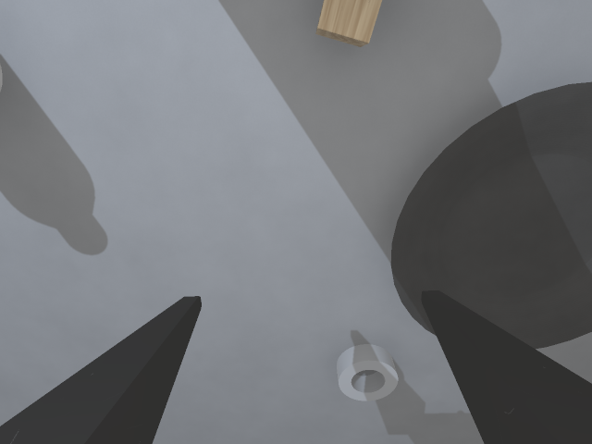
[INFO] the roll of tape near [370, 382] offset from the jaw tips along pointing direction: 137 mm.
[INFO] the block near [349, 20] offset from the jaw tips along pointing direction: 95 mm.
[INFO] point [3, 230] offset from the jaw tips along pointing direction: 133 mm.
